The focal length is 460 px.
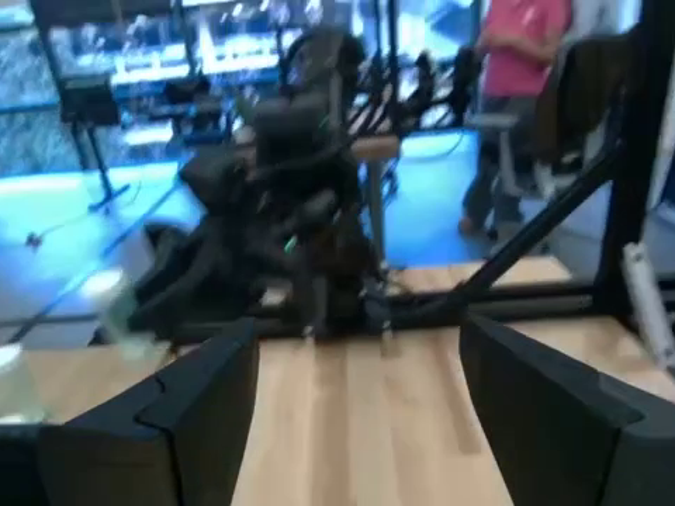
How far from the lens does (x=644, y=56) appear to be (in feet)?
1.66

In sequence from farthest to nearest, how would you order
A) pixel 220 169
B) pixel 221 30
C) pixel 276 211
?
pixel 221 30 → pixel 276 211 → pixel 220 169

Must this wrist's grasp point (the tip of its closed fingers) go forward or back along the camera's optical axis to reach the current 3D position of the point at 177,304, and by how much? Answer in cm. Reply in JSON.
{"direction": "forward", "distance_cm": 19.6}

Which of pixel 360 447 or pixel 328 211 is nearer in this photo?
pixel 328 211

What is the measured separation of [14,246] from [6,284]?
2.281 ft

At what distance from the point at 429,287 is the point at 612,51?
1.90 meters

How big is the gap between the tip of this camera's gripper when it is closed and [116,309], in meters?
0.26

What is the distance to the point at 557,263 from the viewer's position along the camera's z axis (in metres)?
0.78

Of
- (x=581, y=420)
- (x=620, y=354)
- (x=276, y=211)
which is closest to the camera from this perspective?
(x=581, y=420)

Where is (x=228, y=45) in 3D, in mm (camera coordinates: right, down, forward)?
(-906, -1717, 3732)

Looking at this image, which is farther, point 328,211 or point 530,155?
point 530,155

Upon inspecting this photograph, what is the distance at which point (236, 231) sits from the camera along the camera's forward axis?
34.6 cm

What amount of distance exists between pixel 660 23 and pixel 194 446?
61.9cm

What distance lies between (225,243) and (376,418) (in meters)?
0.28

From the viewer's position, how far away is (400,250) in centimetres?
262.4

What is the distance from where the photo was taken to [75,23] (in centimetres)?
368.4

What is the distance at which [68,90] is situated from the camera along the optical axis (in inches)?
141.27

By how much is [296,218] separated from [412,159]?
357.4 cm

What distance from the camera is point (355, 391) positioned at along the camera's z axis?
544 millimetres

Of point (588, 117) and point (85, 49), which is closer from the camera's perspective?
point (588, 117)

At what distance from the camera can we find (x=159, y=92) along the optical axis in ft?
12.27

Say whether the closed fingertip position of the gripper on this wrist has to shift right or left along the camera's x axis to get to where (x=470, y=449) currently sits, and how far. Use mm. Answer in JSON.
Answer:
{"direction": "right", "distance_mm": 127}

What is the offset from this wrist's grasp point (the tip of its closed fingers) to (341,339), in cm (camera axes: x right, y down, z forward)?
(-0.1, 10.2, 53.1)

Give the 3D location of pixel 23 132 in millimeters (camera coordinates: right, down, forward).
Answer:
(-2930, -1120, 4082)

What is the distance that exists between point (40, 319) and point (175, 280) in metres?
2.44

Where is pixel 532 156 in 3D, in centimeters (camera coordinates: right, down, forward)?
(94.6, -46.9, 226.3)

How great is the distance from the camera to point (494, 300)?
677mm
